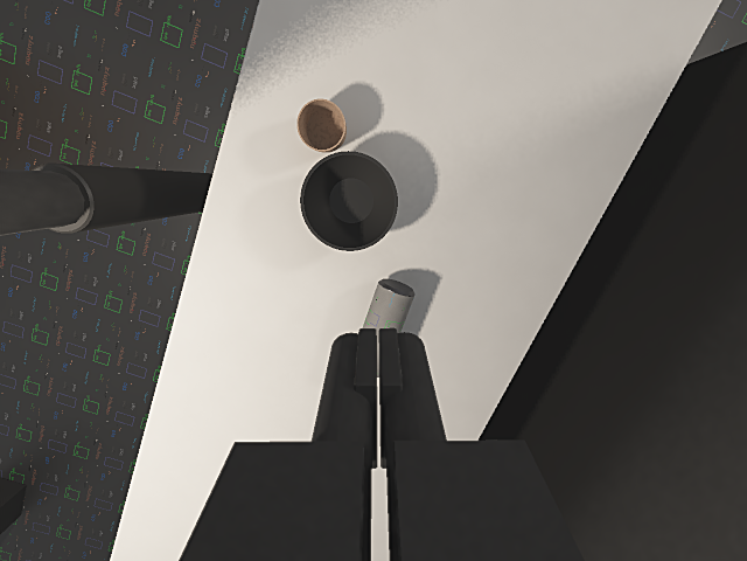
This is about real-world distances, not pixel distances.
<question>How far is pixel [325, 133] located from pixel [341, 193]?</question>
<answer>Around 3.0 inches</answer>
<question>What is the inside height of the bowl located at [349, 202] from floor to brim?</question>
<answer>Around 2.0 inches</answer>
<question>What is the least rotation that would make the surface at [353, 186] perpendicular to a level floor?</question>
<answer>Around 90 degrees</answer>
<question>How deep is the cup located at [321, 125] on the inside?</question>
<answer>Around 1.7 inches</answer>
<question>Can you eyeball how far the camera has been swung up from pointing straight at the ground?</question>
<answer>Around 15 degrees</answer>
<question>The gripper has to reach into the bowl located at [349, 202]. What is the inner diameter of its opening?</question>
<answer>Around 4.3 inches</answer>
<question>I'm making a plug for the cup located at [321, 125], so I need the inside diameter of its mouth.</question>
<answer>Around 2.1 inches</answer>
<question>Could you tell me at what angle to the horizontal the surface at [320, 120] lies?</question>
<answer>Around 0 degrees</answer>
